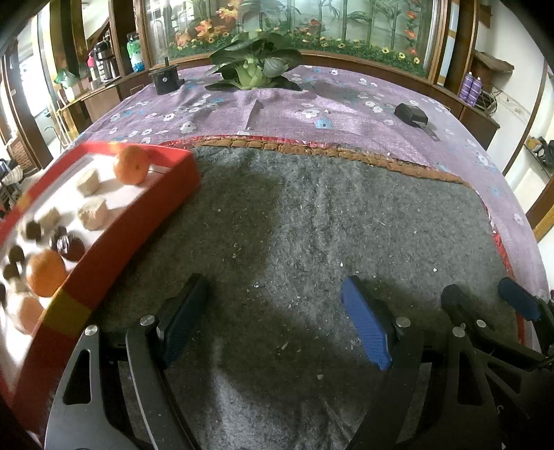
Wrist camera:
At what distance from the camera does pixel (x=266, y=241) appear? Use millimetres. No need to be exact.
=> About 137 mm.
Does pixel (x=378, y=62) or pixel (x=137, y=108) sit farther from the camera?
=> Pixel (x=378, y=62).
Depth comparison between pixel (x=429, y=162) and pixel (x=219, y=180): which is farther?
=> Pixel (x=429, y=162).
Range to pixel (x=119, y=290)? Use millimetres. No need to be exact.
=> About 106 mm.
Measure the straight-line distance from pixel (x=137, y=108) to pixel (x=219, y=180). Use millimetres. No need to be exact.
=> About 357 mm.
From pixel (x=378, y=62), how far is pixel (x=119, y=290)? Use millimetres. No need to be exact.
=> About 1442 mm.
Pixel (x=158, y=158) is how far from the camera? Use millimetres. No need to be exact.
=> About 151 mm.
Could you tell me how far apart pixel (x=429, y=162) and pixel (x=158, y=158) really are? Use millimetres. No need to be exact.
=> About 282 mm.
